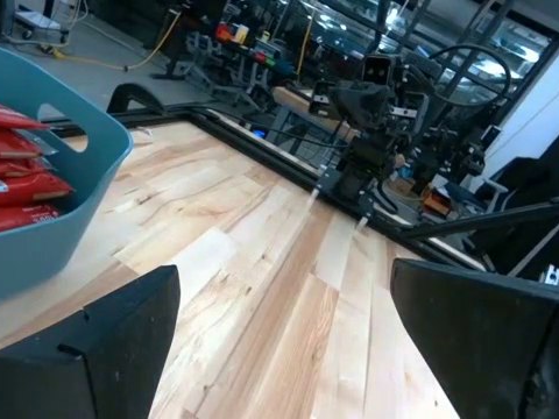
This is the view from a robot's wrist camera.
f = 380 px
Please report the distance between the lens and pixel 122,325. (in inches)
2.9 in

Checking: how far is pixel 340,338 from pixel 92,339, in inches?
14.6 in

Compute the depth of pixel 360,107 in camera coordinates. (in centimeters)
60.8 cm

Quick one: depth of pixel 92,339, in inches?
2.5 in

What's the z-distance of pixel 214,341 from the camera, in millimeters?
306 mm

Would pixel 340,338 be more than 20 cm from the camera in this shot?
yep

